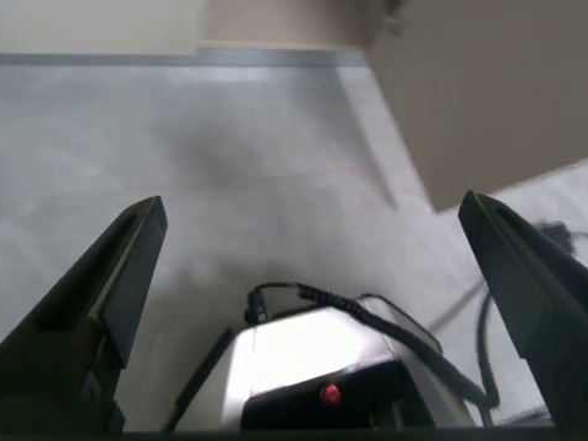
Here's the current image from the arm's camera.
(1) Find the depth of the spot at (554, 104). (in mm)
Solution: Roughly 531 millimetres.
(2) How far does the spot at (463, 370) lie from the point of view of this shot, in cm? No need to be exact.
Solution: It's 92 centimetres away.
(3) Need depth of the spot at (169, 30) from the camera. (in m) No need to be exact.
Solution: It's about 0.63 metres away.
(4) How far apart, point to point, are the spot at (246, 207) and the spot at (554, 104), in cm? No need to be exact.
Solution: 53 centimetres or so.
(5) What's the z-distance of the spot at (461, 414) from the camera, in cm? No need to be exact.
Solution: The camera is 62 centimetres from the spot at (461, 414).
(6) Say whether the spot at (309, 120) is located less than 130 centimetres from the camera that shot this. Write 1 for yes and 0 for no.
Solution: 1
